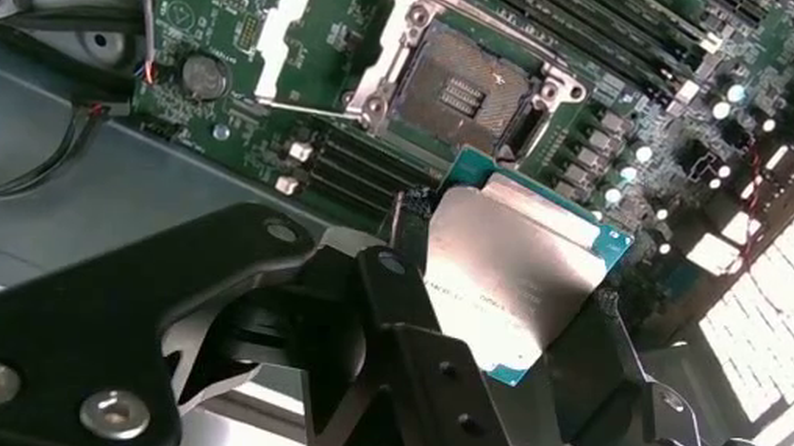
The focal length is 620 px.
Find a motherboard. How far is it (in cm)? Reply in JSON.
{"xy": [616, 69], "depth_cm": 29.2}
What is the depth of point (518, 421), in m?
0.29
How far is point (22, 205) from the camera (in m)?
0.23
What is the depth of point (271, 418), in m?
0.22
